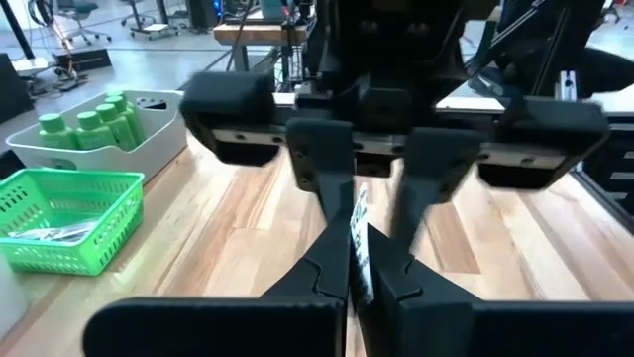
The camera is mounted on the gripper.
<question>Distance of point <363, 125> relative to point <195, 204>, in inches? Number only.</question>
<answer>12.5</answer>
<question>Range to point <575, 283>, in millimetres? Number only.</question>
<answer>303</answer>
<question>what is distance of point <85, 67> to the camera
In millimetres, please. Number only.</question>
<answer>3892</answer>
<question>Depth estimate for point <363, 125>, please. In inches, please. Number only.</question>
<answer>5.9</answer>
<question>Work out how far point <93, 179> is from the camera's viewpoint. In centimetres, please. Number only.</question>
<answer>37.1</answer>
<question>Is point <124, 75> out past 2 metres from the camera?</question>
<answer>yep</answer>
